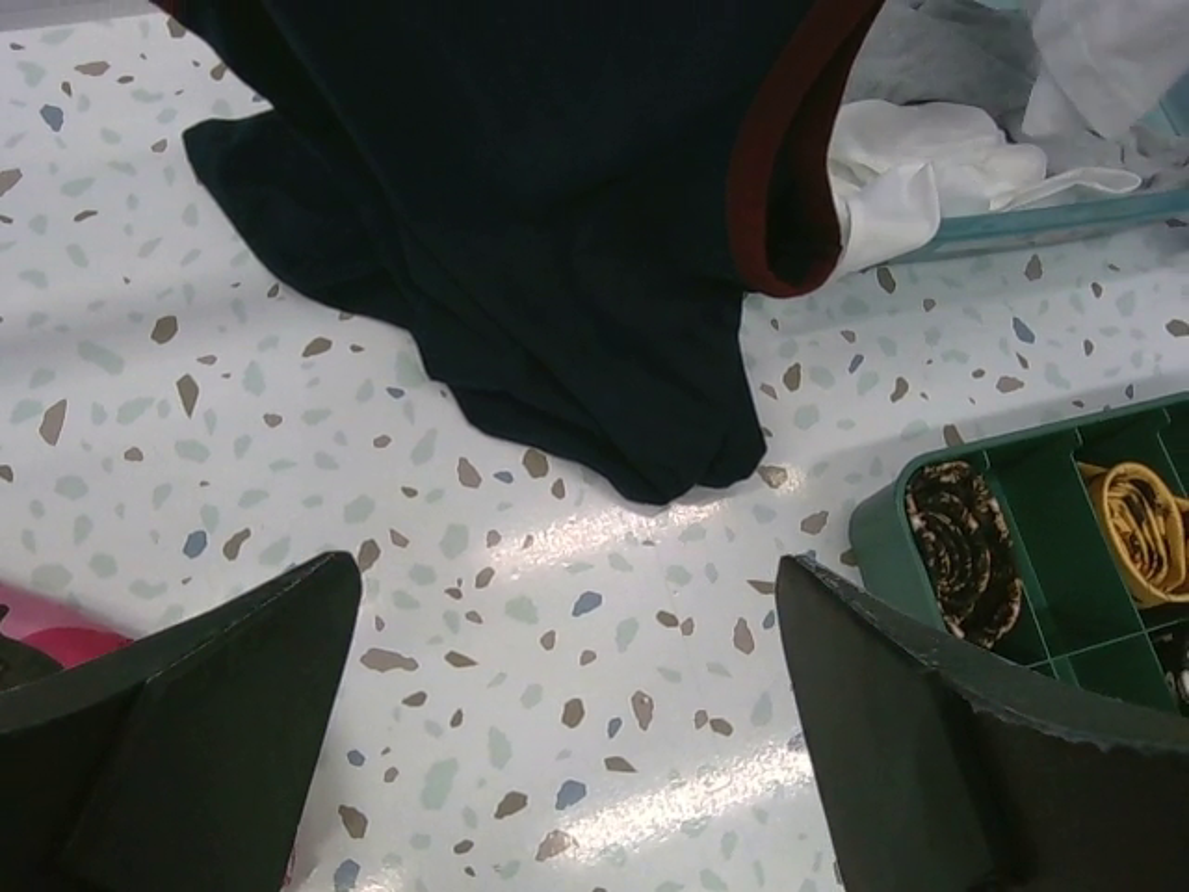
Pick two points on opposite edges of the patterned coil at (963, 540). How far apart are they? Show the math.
Real size ~ 9.7 cm
Endpoints: (935, 462), (1000, 640)
Apparent size = sqrt((1000 - 935)**2 + (640 - 462)**2) = 189 px
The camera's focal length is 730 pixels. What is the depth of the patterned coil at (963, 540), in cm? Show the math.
Depth = focal length * real size / apparent size = 730 * 9.7 / 189 = 37.5 cm
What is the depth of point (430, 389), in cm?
44.5
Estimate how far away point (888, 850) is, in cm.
9.3
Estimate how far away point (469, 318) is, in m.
0.405
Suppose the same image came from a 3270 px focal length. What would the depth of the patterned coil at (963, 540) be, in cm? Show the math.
Depth = focal length * real size / apparent size = 3270 * 9.7 / 189 = 167.8 cm
